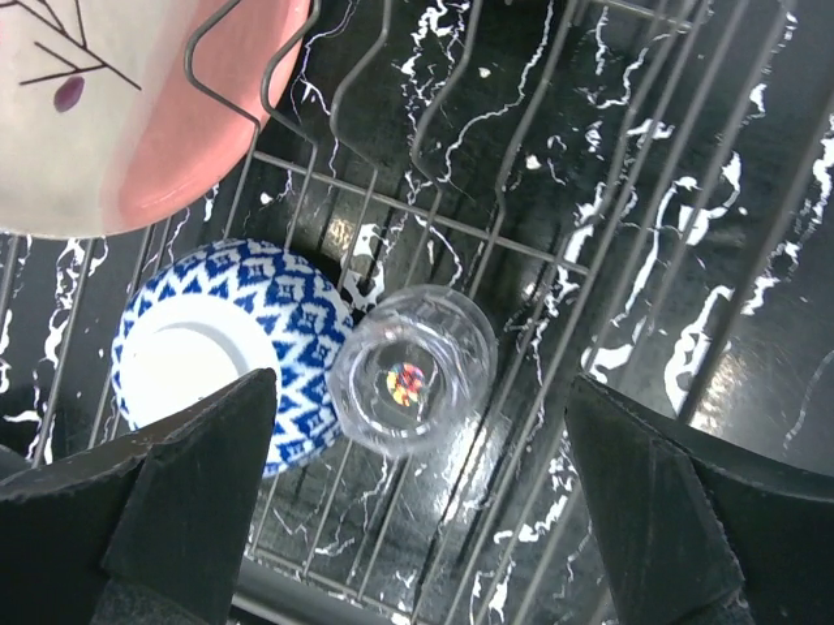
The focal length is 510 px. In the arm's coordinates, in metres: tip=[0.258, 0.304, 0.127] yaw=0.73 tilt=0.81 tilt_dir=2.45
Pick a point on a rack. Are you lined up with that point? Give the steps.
Rack: at (673, 22)
Going straight down, the gripper lands at: (427, 372)
Gap right in the image ≈ 0.101 m
Gap up in the image ≈ 0.146 m
Image right, in the arm's axes = (cos(yaw), sin(yaw)) = (cos(0.73), sin(0.73)) = (0.745, 0.667)
Image up, in the arm's axes = (-sin(yaw), cos(yaw)) = (-0.667, 0.745)
Move = gap right · image right + gap up · image up = 0.101 · (0.745, 0.667) + 0.146 · (-0.667, 0.745) = (-0.022, 0.176) m
Target = tip + move = (0.258, 0.304) + (-0.022, 0.176) = (0.236, 0.480) m
Distance to move = √((-0.022)² + 0.176²) = 0.177 m
Lined up (within 0.02 m)? 0.177 ≥ 0.02, so no
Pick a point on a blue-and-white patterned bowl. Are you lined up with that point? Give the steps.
Blue-and-white patterned bowl: at (239, 306)
Going straight down, the gripper lands at: (427, 372)
Gap right in the image ≈ -0.078 m
Gap up in the image ≈ 0.022 m
Image right, in the arm's axes = (cos(yaw), sin(yaw)) = (cos(0.73), sin(0.73)) = (0.745, 0.667)
Image up, in the arm's axes = (-sin(yaw), cos(yaw)) = (-0.667, 0.745)
Move = gap right · image right + gap up · image up = -0.078 · (0.745, 0.667) + 0.022 · (-0.667, 0.745) = (-0.073, -0.036) m
Target = tip + move = (0.258, 0.304) + (-0.073, -0.036) = (0.185, 0.268) m
Distance to move = √((-0.073)² + (-0.036)²) = 0.081 m
Lined up (within 0.02 m)? 0.081 ≥ 0.02, so no
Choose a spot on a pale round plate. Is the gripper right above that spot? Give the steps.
Pale round plate: at (111, 143)
Going straight down, the gripper lands at: (427, 372)
Gap right in the image ≈ -0.110 m
Gap up in the image ≈ 0.080 m
Image right, in the arm's axes = (cos(yaw), sin(yaw)) = (cos(0.73), sin(0.73)) = (0.745, 0.667)
Image up, in the arm's axes = (-sin(yaw), cos(yaw)) = (-0.667, 0.745)
Move = gap right · image right + gap up · image up = -0.110 · (0.745, 0.667) + 0.080 · (-0.667, 0.745) = (-0.135, -0.014) m
Target = tip + move = (0.258, 0.304) + (-0.135, -0.014) = (0.123, 0.290) m
Distance to move = √((-0.135)² + (-0.014)²) = 0.136 m
Lined up (within 0.02 m)? 0.136 ≥ 0.02, so no
